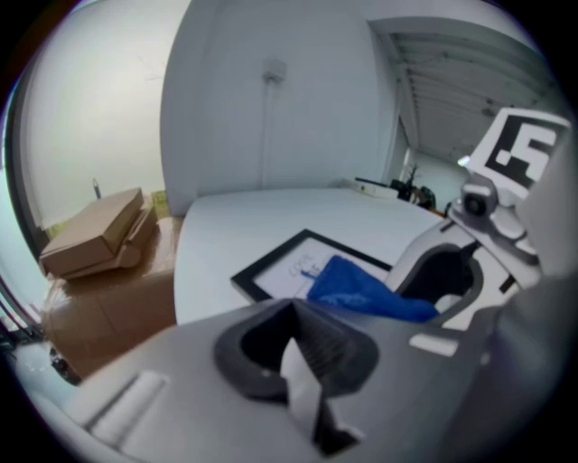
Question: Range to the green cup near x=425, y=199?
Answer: no green cup in this image

